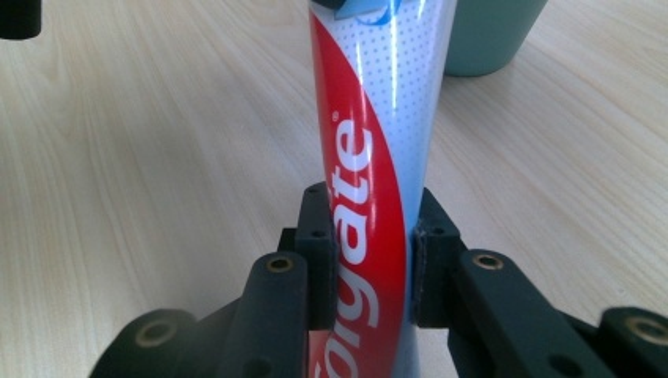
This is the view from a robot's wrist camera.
10 centimetres — is the surface at 610,49 closer than that to the camera? (yes/no) -> No.
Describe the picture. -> A black gripper holds a red, white and blue Colgate toothpaste tube above a light wood-grain surface, with part of a green container behind it.
What's the z-distance of the red-white-and-blue plastic toothpaste tube near 371,158 from the camera? (Unit: cm) Just the number. -> 7.4
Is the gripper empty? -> No, there is something between its jaws.
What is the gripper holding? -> It is holding a Colgate toothpaste tube.
I'd like the distance from the camera to the surface at 85,216. (Unit: cm) Just the number. -> 20.7
Compute the depth of the surface at 111,38 in camera coordinates. (Unit: cm) Just the number. -> 29.3
